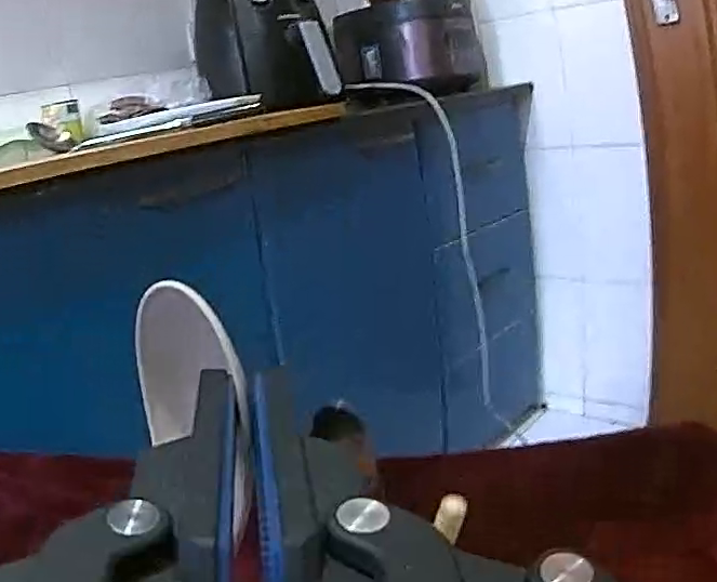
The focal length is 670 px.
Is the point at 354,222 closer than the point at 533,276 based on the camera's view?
Yes

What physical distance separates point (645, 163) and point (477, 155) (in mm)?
363

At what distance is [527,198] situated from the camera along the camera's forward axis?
1459mm

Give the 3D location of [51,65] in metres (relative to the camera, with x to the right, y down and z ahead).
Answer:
(-0.582, -0.430, 1.119)

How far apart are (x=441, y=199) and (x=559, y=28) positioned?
477 mm

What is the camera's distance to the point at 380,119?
107.2 centimetres

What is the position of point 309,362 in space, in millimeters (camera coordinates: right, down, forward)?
(-73, 110, 1011)

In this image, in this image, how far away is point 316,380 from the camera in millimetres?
1027

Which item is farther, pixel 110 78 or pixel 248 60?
pixel 110 78

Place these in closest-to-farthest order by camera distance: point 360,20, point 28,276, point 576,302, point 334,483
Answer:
point 334,483 → point 28,276 → point 360,20 → point 576,302

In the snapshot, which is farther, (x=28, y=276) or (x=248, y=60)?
(x=248, y=60)

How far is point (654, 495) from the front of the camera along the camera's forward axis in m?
0.325

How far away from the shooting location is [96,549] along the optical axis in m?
0.072

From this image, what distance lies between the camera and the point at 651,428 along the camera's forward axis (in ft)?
1.292

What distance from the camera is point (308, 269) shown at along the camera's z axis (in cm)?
98.8

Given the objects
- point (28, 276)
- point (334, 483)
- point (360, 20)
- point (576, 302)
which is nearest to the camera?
point (334, 483)

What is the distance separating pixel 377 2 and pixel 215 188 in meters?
0.704

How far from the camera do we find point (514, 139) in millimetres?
1399

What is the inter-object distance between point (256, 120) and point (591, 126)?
2.658 ft

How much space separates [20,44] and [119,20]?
0.227 meters

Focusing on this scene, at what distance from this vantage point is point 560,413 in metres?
1.587

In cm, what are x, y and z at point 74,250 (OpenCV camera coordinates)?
(-32.5, -4.3, 71.1)

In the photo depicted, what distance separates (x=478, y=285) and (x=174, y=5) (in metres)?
0.876
